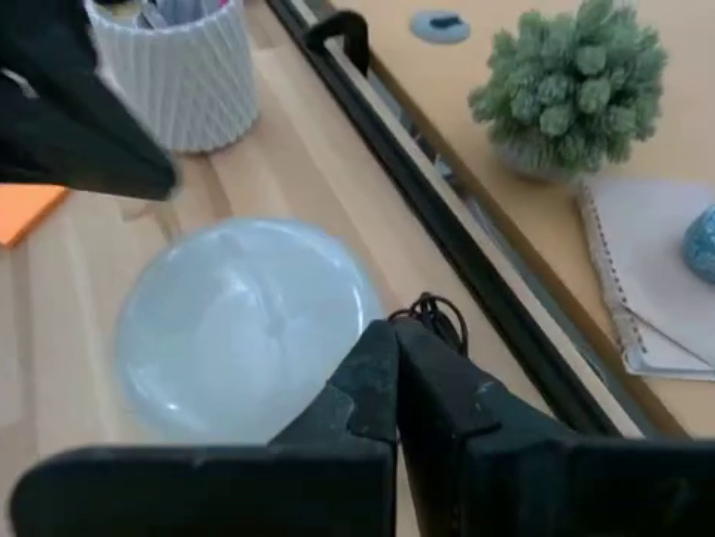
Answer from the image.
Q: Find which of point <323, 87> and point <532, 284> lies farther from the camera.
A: point <323, 87>
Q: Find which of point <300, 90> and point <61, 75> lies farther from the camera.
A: point <300, 90>
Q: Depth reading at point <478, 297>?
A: 36.3 cm
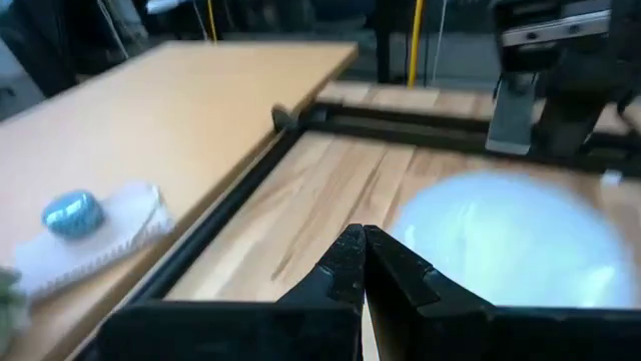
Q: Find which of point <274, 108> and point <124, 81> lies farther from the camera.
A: point <124, 81>
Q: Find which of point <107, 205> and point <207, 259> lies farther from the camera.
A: point <107, 205>
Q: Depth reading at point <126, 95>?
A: 82.0 cm
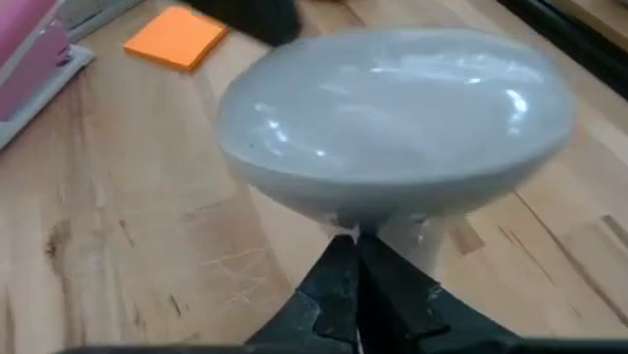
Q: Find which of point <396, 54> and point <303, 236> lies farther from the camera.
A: point <303, 236>
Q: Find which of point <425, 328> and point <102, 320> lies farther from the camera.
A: point <102, 320>
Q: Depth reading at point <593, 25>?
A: 42.7 cm
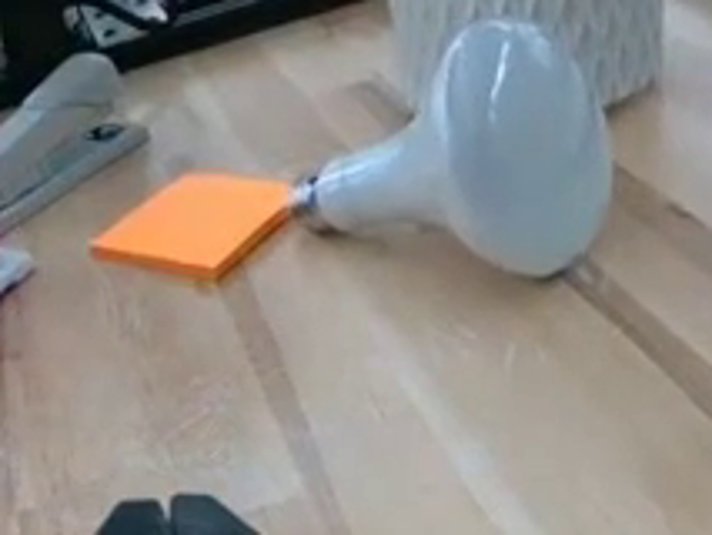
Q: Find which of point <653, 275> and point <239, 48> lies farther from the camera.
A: point <239, 48>
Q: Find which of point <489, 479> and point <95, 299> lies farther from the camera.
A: point <95, 299>
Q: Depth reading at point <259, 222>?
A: 49.0 cm
